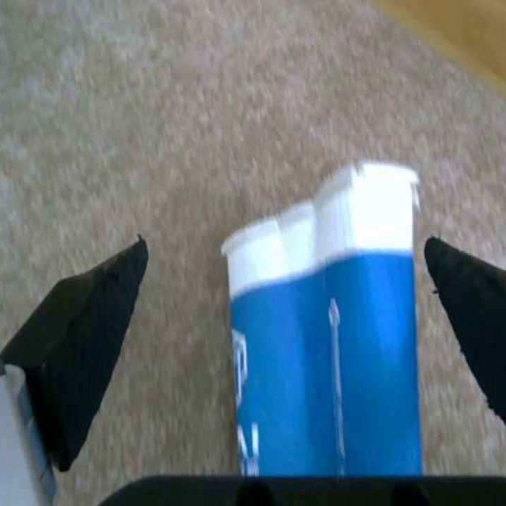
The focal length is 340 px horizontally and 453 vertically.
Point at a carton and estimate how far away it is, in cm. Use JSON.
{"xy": [330, 336], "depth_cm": 11.5}
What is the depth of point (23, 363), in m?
0.067
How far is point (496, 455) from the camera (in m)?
0.158
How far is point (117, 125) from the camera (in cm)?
20.6
